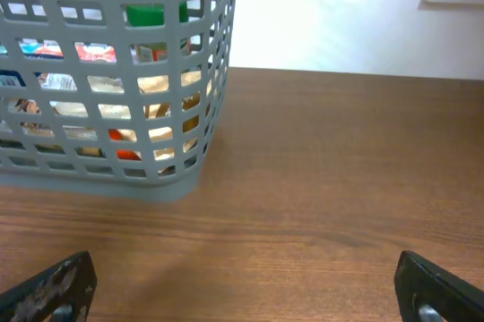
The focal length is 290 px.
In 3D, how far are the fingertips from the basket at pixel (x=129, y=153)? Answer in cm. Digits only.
20
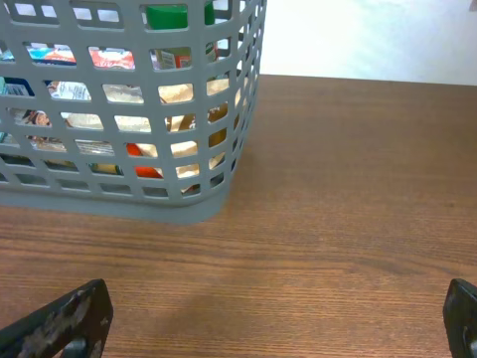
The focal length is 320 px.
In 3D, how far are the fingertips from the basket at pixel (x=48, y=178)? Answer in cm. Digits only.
26
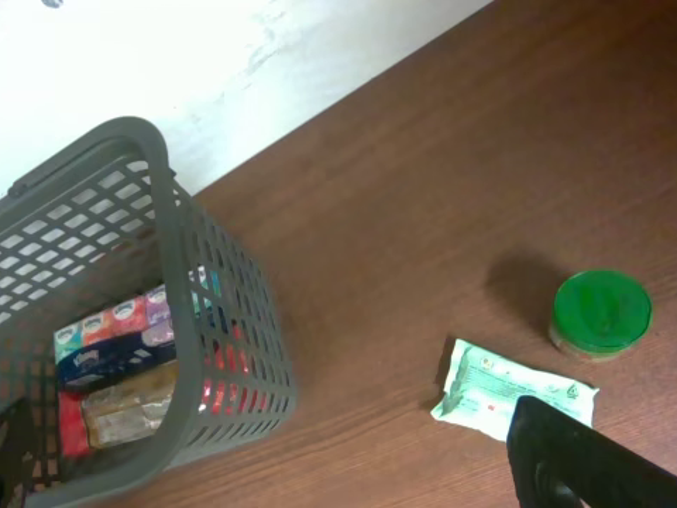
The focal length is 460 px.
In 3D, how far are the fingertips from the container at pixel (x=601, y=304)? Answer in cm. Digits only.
38
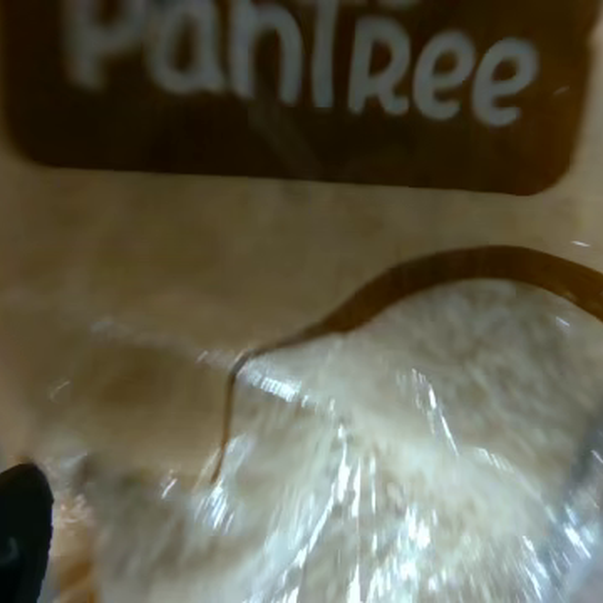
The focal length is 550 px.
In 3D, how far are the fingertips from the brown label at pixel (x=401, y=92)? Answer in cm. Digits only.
7
